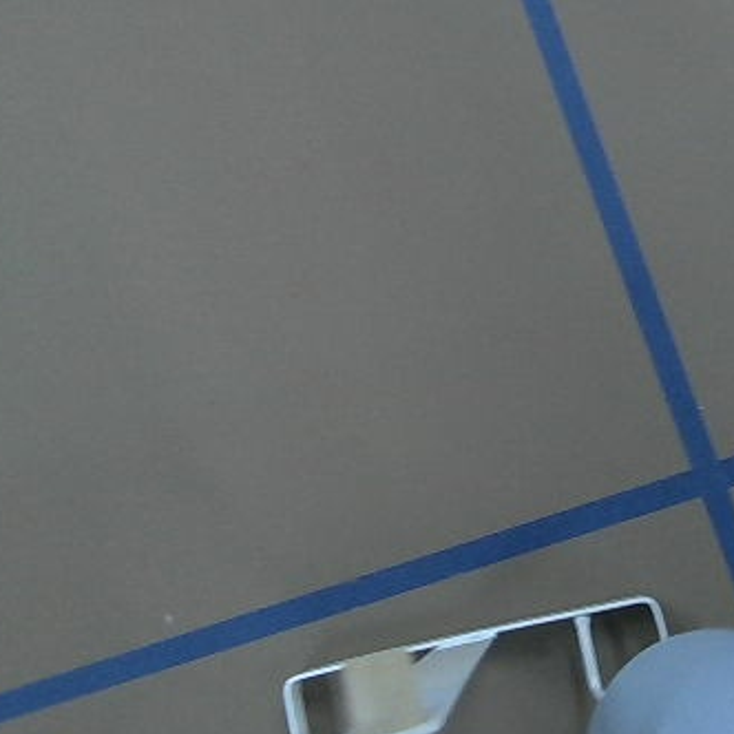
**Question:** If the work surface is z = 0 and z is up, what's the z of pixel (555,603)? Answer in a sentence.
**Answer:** It's 0.0cm up.

